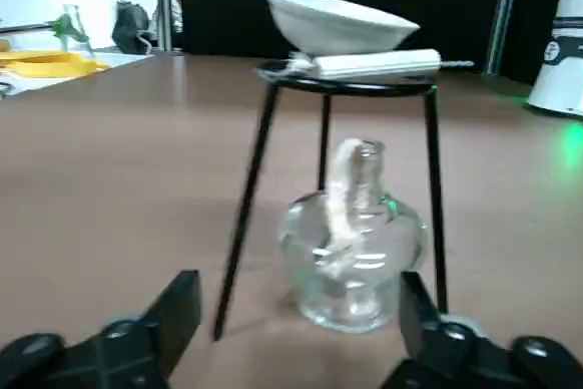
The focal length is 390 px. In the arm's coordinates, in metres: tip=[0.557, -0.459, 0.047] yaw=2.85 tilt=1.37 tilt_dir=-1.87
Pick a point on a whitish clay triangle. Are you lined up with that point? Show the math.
Whitish clay triangle: pixel (376, 62)
Going straight down, the gripper lands at: (297, 374)
Gap right in the image ≈ 0.024 m
Gap up in the image ≈ 0.024 m
Image right, in the arm's axes = (cos(yaw), sin(yaw)) = (cos(2.85), sin(2.85)) = (-0.958, 0.287)
Image up, in the arm's axes = (-sin(yaw), cos(yaw)) = (-0.287, -0.958)
Move = gap right × image right + gap up × image up = 0.024 × (-0.958, 0.287) + 0.024 × (-0.287, -0.958) = (-0.030, -0.016) m
New position = tip + move = (0.557, -0.459) + (-0.030, -0.016) = (0.527, -0.475) m
Length of the move = √((-0.030)² + (-0.016)²) = 0.034 m
Lined up (within 0.02 m)? 0.034 ≥ 0.02, so no
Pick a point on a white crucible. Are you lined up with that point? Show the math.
White crucible: pixel (336, 19)
Going straight down, the gripper lands at: (297, 374)
Gap right in the image ≈ 0.007 m
Gap up in the image ≈ 0.028 m
Image right, in the arm's axes = (cos(yaw), sin(yaw)) = (cos(2.85), sin(2.85)) = (-0.958, 0.287)
Image up, in the arm's axes = (-sin(yaw), cos(yaw)) = (-0.287, -0.958)
Move = gap right × image right + gap up × image up = 0.007 × (-0.958, 0.287) + 0.028 × (-0.287, -0.958) = (-0.015, -0.025) m
New position = tip + move = (0.557, -0.459) + (-0.015, -0.025) = (0.542, -0.484) m
Length of the move = √((-0.015)² + (-0.025)²) = 0.029 m
Lined up (within 0.02 m)? 0.029 ≥ 0.02, so no
